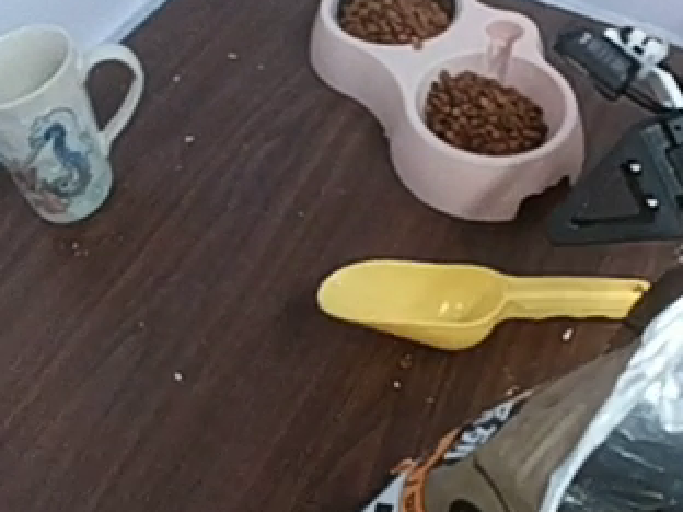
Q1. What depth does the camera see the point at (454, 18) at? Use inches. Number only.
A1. 25.0

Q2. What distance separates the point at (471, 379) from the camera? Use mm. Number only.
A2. 483

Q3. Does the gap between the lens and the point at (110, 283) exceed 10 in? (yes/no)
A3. yes

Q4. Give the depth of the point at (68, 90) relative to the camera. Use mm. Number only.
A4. 505

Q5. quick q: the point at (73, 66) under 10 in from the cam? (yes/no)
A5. no

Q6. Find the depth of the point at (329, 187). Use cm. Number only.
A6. 58.9

